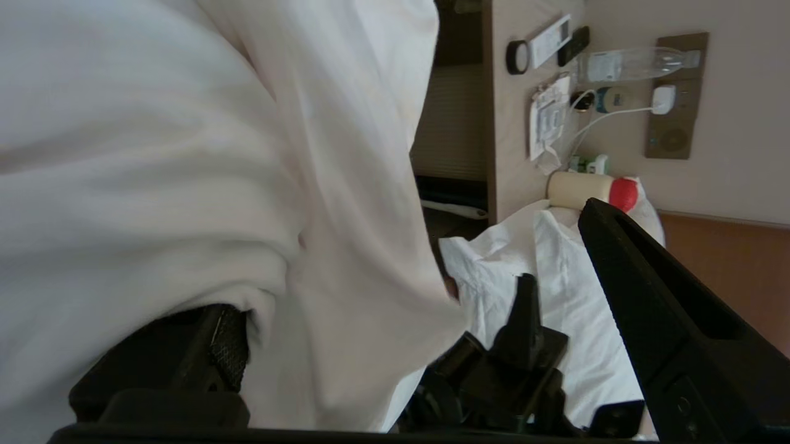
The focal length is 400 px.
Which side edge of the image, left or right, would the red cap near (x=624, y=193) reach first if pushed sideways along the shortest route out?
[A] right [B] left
[A]
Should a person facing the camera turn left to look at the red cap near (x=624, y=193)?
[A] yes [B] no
[A]
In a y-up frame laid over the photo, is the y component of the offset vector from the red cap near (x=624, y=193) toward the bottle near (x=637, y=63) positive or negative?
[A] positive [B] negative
[A]
